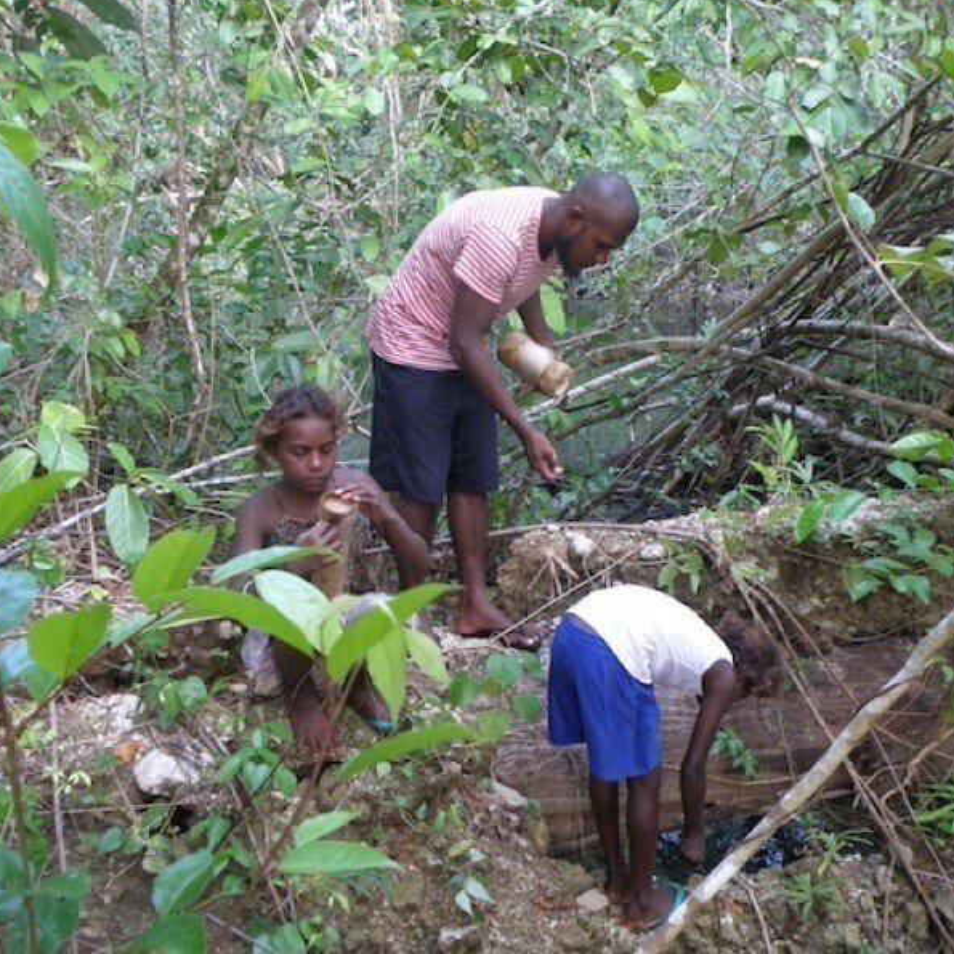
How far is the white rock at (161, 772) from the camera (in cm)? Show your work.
Endpoints: (132, 772), (198, 772)
Real size ≈ 15.5 cm
Apparent size = 198 − 132 = 66 px
Focal length ≈ 1050 px
Distance = focal length × real size / apparent size = 1050 × 15.5 / 66 = 246.6 cm
